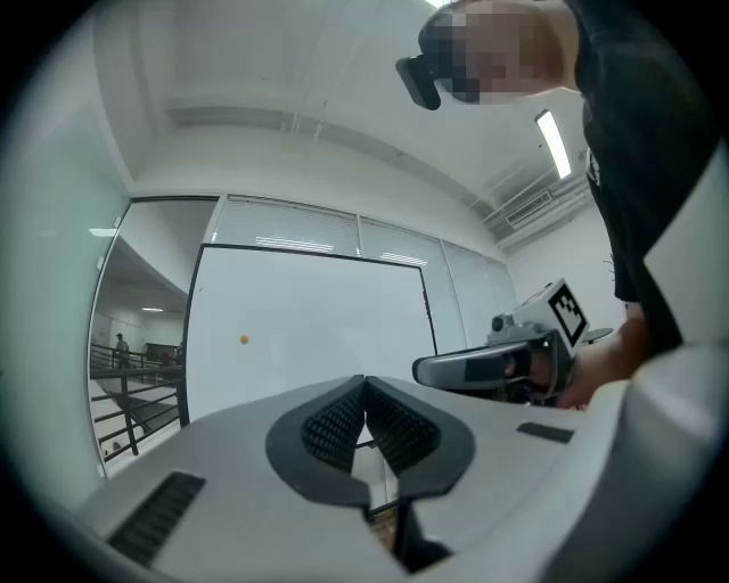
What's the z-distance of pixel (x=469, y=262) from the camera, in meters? ~2.24 metres.
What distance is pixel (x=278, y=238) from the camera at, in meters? ~1.13 metres.
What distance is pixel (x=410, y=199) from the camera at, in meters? ~2.03 metres.
